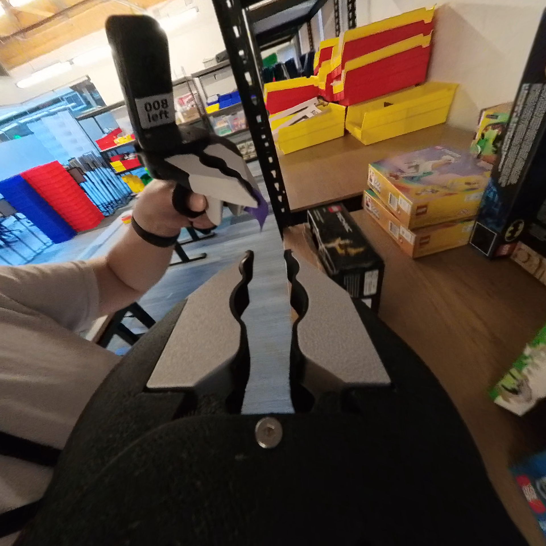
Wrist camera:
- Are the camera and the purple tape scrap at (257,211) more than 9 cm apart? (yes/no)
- Yes.
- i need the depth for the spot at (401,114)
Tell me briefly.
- Approximately 75.7 cm.
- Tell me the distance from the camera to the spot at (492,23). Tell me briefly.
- Its depth is about 57.1 cm.
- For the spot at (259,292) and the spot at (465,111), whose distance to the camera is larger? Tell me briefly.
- The spot at (259,292) sits farther back.
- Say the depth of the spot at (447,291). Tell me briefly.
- Close to 32.0 cm.
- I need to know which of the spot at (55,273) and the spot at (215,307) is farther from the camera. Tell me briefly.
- The spot at (55,273).
